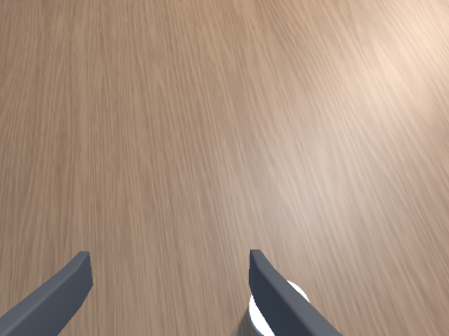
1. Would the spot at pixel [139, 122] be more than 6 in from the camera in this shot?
Yes
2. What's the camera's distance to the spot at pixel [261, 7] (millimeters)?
320 mm or so.
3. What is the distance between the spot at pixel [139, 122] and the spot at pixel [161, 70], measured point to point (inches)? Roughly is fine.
Estimated: 2 in.
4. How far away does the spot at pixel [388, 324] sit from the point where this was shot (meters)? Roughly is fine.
I'd say 0.19 m.
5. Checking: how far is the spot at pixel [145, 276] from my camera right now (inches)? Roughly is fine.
Around 8 in.
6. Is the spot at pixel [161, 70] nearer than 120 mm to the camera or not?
No
